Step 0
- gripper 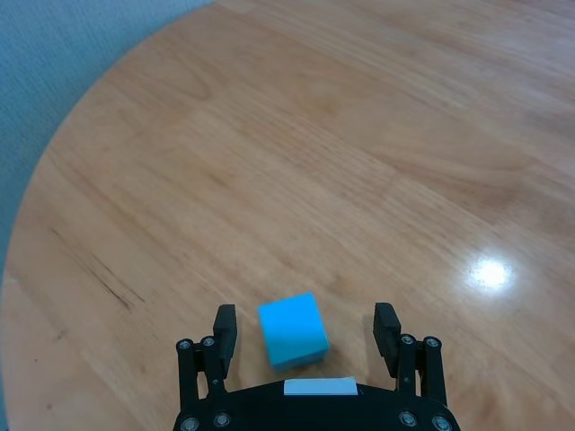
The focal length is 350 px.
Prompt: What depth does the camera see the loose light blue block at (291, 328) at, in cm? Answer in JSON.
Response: {"result_cm": 17.6}

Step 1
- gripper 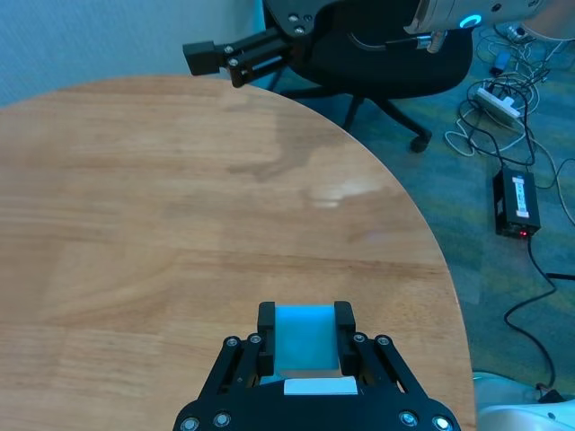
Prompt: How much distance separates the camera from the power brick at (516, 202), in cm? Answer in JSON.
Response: {"result_cm": 111.9}

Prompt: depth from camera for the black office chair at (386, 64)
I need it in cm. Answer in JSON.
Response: {"result_cm": 91.5}

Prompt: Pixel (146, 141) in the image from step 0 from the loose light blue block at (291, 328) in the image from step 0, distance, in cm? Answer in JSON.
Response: {"result_cm": 19.3}

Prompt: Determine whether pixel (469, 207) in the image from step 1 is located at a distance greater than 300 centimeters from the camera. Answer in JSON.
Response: {"result": false}

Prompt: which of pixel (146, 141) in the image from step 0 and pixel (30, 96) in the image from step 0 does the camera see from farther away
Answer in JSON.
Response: {"result": "pixel (30, 96) in the image from step 0"}

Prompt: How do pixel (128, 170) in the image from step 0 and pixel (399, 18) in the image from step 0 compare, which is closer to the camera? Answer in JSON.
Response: {"result": "pixel (128, 170) in the image from step 0"}

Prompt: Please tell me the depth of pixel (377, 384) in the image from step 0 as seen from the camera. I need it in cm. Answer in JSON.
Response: {"result_cm": 19.0}

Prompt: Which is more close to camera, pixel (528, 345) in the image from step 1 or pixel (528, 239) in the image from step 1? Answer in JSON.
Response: {"result": "pixel (528, 345) in the image from step 1"}

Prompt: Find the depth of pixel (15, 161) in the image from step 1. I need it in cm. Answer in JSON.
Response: {"result_cm": 36.8}

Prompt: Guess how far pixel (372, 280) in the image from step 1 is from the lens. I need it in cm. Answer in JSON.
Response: {"result_cm": 29.8}

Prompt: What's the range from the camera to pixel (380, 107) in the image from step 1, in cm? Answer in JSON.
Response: {"result_cm": 132.7}

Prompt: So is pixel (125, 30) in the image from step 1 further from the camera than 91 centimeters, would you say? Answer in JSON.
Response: {"result": false}

